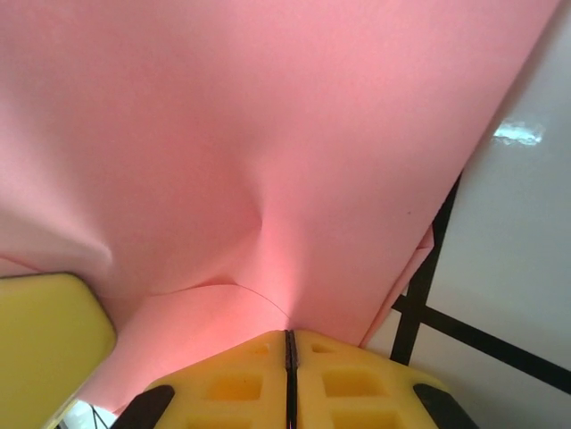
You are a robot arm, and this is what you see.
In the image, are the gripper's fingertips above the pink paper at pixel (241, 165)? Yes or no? no
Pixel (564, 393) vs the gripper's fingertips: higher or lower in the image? lower
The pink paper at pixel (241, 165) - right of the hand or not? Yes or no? no
